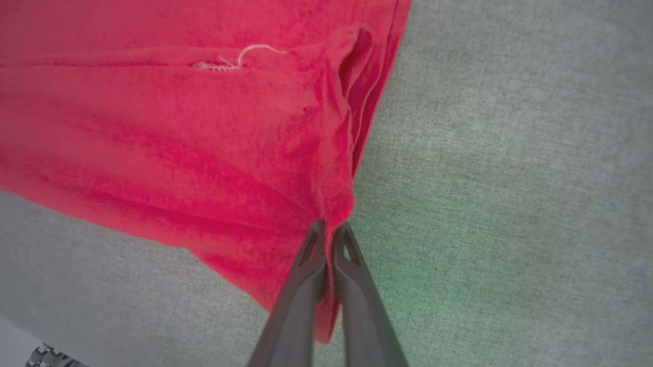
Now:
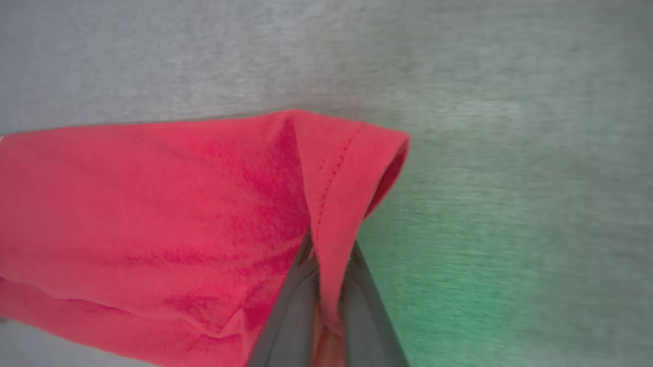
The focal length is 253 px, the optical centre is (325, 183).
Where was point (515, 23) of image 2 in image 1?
out of view
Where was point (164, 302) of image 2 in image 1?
[234, 164]
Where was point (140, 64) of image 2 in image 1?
out of view
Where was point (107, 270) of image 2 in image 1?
[167, 124]
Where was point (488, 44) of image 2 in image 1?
out of view
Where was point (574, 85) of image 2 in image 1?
out of view
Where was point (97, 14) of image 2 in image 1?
out of view
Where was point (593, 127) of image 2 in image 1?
out of view
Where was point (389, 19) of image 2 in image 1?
out of view
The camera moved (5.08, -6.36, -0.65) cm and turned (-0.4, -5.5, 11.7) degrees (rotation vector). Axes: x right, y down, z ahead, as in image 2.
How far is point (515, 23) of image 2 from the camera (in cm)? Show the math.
Same point in image 1: out of view, so can't triangulate
Depth by eye ~ 8.9 cm
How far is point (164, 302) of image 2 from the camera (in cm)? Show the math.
Same point in image 1: (234, 164)
Lens distortion: small
Without the rotation = (234, 164) rotated by (0.4, 5.5, -11.7) degrees = (258, 179)
Disparity in y = 179 - 302 = -123 px
Pixels from centre = 179 - 183 = -4 px
Depth = (focal length * move down - pixels from centre * move ahead) / disparity = (253 * (-6.36) - (-4) * (-0.65)) / (-123) = (-1609.08 - 2.6) / (-123) = -1611.68 / (-123) = 13.1 cm
